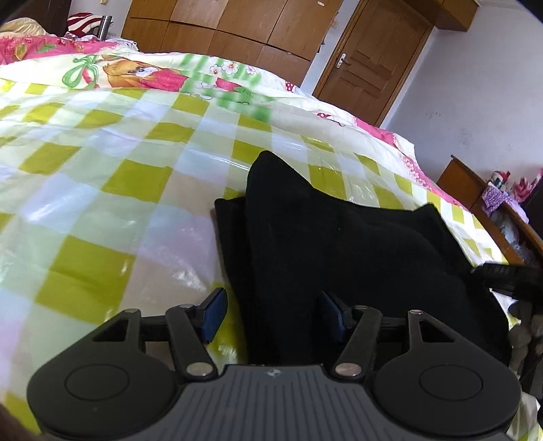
### Is a green-and-white checked bed cover visible?
Yes

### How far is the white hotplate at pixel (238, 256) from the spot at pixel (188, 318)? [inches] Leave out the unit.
Not visible

### need distance the black garment at pixel (339, 244) to the spot at pixel (356, 51)
[inches] Leave out the unit.
107.1

